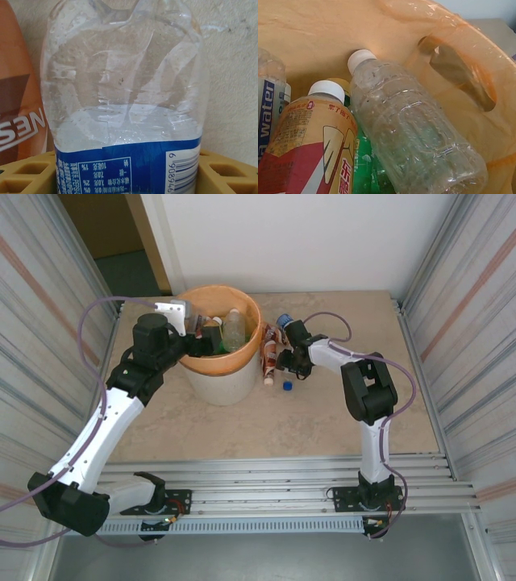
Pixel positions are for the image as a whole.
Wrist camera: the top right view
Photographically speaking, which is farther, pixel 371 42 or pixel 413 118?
pixel 371 42

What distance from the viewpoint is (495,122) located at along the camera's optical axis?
0.24 metres

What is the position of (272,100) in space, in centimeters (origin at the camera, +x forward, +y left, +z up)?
(19.0, 7.9, -0.2)

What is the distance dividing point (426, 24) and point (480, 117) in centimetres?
9.7

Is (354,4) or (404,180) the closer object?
(404,180)

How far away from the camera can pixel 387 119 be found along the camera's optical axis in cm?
20.5

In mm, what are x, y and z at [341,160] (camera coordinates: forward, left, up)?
(173, 28, -38)

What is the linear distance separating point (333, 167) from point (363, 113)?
66 mm

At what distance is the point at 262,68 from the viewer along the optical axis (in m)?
0.18

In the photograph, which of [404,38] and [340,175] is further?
[404,38]

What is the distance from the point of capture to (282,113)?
0.20m

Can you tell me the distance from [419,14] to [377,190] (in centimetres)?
15.1

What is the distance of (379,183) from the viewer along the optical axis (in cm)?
22.1

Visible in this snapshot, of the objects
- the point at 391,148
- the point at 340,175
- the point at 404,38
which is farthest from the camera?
the point at 404,38

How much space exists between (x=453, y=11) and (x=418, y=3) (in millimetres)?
580

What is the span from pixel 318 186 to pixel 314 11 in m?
0.15

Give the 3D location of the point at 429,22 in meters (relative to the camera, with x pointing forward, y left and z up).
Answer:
(0.249, -0.039, 0.067)

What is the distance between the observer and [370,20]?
0.843ft

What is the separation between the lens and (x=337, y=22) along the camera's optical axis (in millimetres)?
254

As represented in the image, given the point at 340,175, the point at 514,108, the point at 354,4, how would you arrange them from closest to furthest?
the point at 340,175, the point at 514,108, the point at 354,4

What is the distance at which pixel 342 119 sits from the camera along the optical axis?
18.8 cm

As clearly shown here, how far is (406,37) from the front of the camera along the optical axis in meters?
0.27
